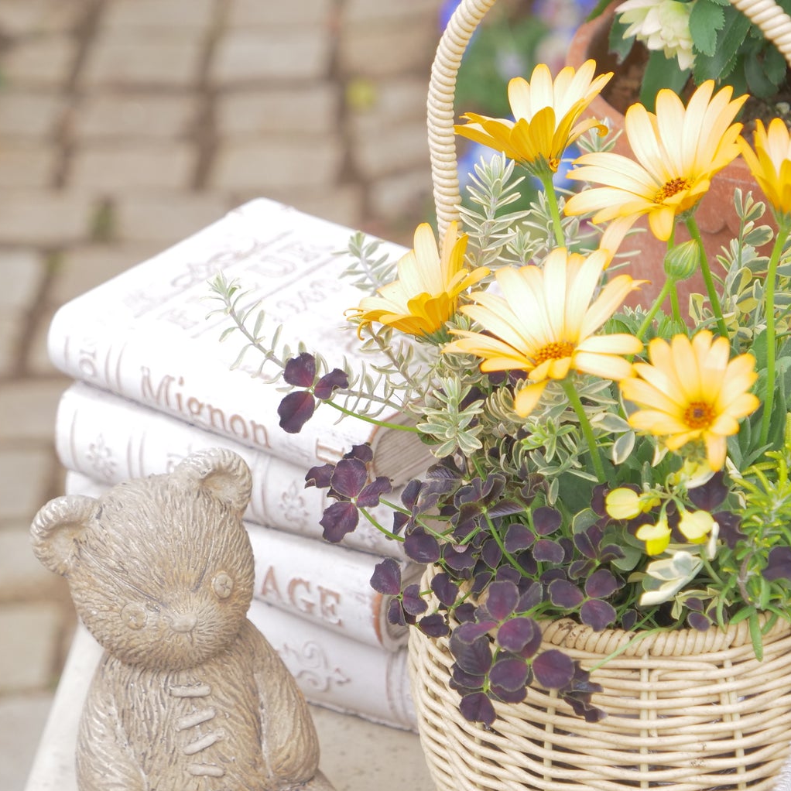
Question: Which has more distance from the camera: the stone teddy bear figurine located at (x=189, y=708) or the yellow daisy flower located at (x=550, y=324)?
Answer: stone teddy bear figurine

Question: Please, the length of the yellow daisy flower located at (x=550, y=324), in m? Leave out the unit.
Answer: 0.054

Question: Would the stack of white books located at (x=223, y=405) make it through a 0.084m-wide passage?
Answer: no

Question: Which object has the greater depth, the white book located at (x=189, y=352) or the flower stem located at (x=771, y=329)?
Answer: white book

